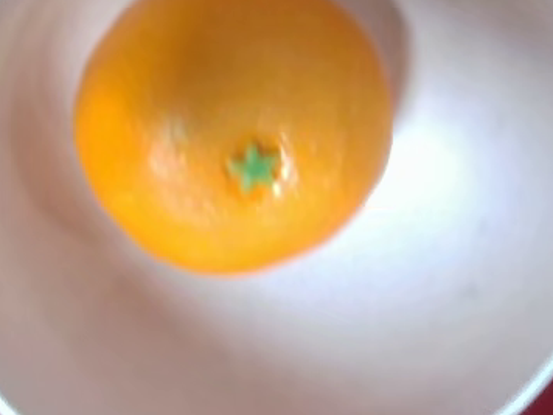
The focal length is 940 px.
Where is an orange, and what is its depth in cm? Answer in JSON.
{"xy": [233, 111], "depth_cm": 20.3}
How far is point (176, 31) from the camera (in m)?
0.208
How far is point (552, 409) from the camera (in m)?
0.306
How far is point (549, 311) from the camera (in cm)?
22.0
